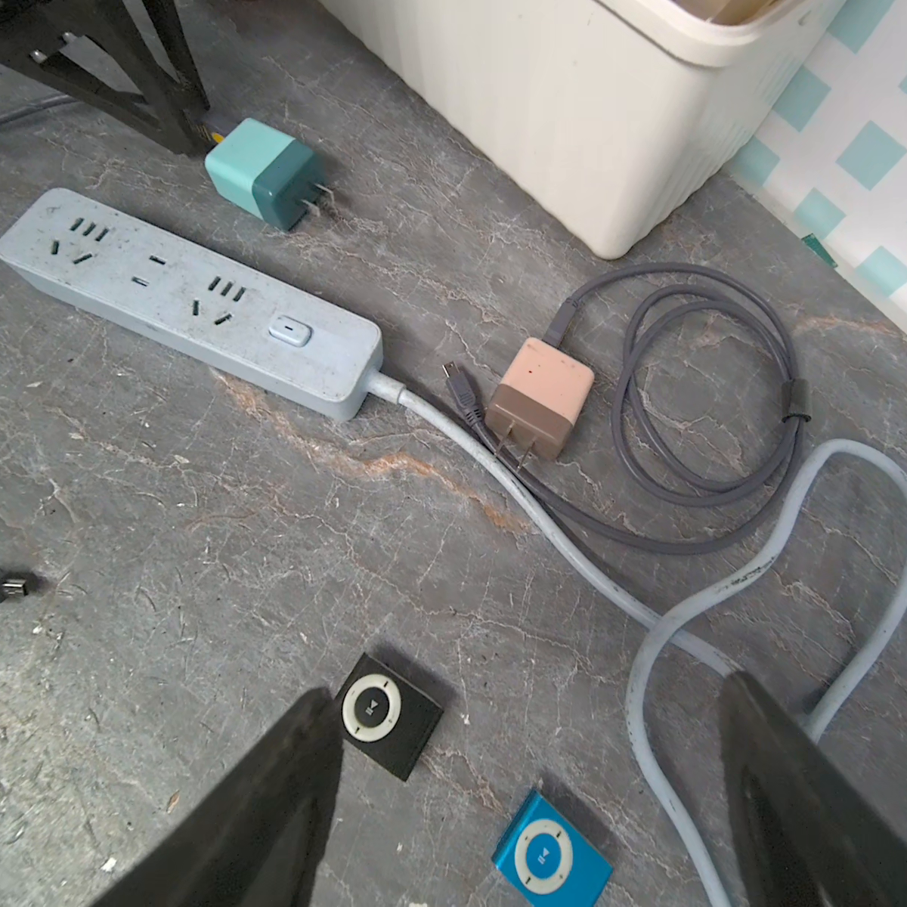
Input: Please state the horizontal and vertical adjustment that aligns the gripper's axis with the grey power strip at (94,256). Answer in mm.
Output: Go 200 millimetres left and 54 millimetres up.
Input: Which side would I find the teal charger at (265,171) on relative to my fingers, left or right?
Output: Hmm, left.
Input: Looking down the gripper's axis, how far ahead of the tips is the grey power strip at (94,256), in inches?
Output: Still 7.2 inches.
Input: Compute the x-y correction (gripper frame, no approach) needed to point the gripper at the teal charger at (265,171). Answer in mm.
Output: Go 135 millimetres left and 86 millimetres up.
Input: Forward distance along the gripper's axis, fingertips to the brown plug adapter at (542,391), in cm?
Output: Still 16.9 centimetres.
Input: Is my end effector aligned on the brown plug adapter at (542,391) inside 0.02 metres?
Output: yes
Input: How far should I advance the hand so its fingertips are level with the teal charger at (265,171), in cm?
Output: 23.2 centimetres or so.
